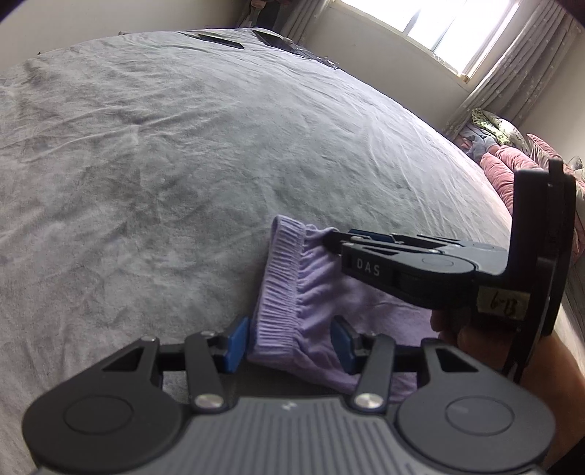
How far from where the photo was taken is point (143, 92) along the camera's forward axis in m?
0.29

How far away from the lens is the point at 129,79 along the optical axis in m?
0.30

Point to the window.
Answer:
[438, 26]

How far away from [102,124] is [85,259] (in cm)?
18.3

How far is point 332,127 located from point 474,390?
483 mm

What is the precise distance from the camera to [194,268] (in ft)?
0.58

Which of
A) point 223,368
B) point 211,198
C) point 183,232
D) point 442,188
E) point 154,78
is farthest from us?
point 442,188

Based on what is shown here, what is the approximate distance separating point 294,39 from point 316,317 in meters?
2.45

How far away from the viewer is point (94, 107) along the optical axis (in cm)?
23.2

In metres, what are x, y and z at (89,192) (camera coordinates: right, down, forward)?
(-0.160, -0.053, 0.173)

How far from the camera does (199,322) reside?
155mm

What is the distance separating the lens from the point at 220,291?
0.573 ft

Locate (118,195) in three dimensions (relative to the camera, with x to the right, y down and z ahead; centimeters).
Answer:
(-13.5, -5.0, 18.4)

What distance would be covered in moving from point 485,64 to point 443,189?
229.3 centimetres

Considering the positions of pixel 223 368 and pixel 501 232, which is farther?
pixel 501 232

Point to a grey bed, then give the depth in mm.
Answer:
[182,164], 230 mm

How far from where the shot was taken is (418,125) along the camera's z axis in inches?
39.02

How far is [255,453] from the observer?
4.5 cm

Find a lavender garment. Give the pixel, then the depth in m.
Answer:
[285,285], 0.177 m

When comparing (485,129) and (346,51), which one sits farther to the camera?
(346,51)
